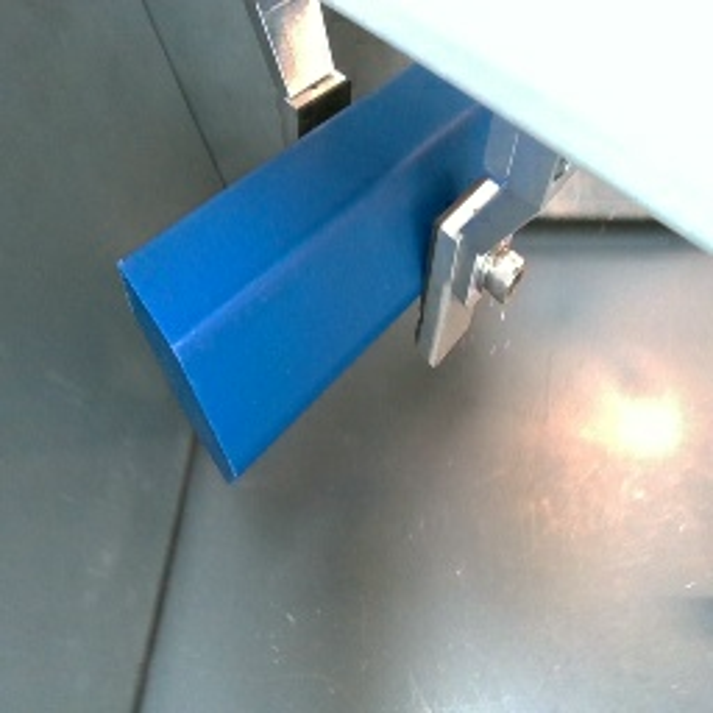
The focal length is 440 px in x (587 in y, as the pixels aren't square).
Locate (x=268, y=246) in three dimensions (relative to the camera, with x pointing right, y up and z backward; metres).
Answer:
(-0.020, 0.021, -0.109)

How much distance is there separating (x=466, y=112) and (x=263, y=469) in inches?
4.67

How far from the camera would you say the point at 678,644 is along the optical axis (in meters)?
0.140

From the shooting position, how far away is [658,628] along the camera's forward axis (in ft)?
0.466

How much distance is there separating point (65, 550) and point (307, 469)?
0.262ft

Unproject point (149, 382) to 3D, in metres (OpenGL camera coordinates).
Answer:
(-0.073, -0.006, -0.159)

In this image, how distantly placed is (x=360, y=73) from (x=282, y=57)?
7.4cm

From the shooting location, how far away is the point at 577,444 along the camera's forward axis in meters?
0.173

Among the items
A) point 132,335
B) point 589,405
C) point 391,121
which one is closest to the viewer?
point 391,121

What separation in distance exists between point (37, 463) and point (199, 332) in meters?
0.067

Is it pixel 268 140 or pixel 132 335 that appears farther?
pixel 268 140

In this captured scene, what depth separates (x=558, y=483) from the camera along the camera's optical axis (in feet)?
0.543

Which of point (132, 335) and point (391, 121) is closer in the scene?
point (391, 121)

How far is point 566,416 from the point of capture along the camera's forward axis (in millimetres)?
179

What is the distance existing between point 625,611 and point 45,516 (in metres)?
0.182

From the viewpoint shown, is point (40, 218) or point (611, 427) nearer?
point (40, 218)

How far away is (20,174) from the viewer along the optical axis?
0.143 m

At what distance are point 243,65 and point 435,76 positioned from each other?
112mm

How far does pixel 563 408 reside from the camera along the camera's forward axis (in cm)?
18.1

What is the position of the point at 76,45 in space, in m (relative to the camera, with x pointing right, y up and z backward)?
(-0.109, 0.095, -0.174)

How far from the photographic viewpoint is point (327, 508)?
16.1 centimetres

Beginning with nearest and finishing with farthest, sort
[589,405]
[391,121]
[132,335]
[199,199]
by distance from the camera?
[391,121], [132,335], [589,405], [199,199]

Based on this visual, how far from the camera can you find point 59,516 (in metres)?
0.125
